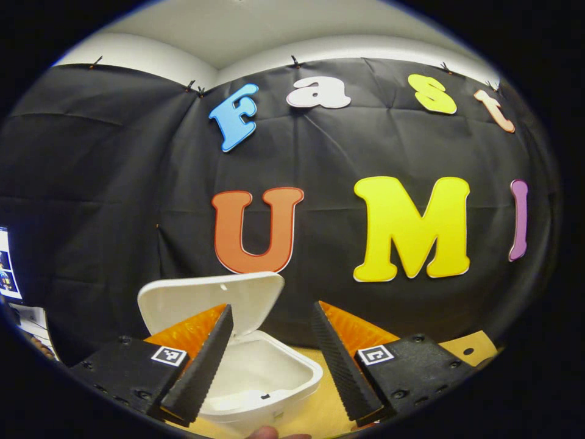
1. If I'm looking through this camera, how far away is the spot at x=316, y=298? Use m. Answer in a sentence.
The estimated depth of the spot at x=316, y=298 from the camera is 0.489 m.
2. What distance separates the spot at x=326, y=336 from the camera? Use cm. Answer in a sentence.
The z-distance from the camera to the spot at x=326, y=336 is 10.0 cm.
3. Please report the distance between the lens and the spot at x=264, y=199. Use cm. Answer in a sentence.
The estimated depth of the spot at x=264, y=199 from the camera is 55.7 cm.
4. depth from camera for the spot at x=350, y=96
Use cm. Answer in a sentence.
The distance between the lens and the spot at x=350, y=96 is 51.3 cm.
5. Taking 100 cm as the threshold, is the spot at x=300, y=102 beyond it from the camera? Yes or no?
no
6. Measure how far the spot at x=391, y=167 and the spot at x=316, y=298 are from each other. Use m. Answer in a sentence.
The distance separating the spot at x=391, y=167 and the spot at x=316, y=298 is roughly 0.447 m.
